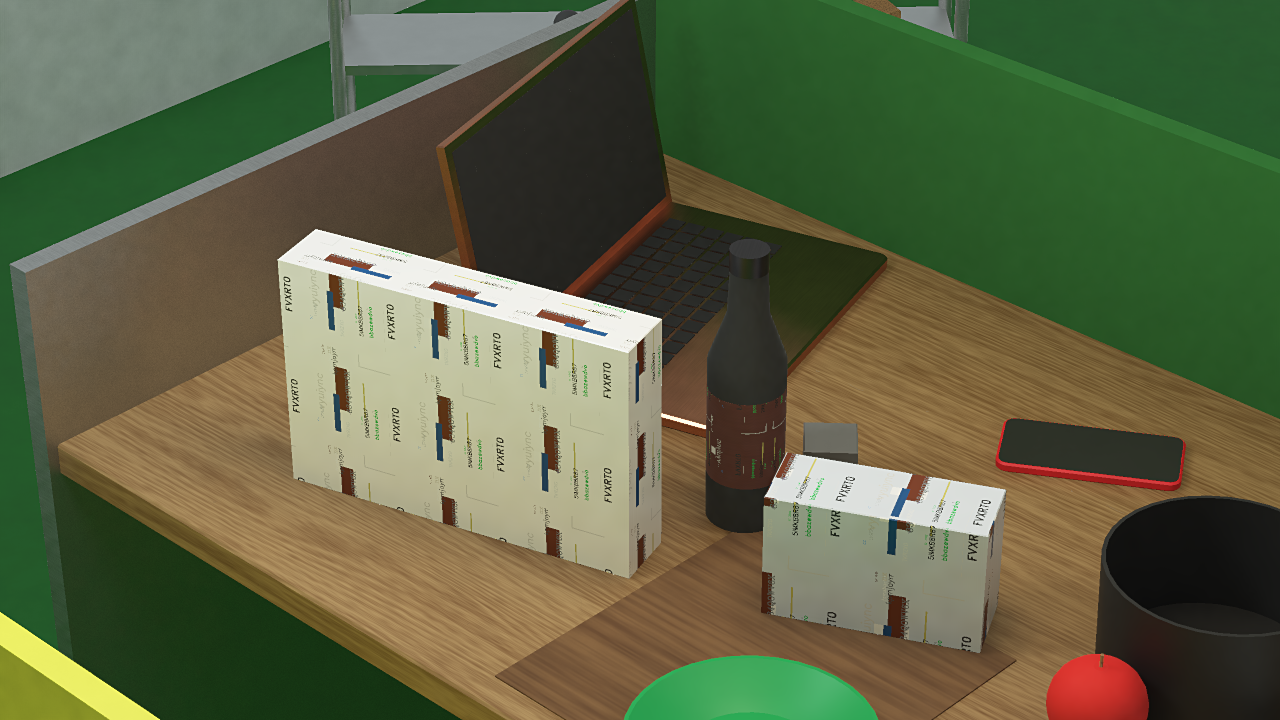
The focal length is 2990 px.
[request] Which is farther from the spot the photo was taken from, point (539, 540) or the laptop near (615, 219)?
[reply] the laptop near (615, 219)
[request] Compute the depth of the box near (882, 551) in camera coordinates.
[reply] around 2.13 m
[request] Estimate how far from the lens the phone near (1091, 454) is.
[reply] around 2.36 m
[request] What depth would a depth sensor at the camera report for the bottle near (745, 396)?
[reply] around 2.21 m
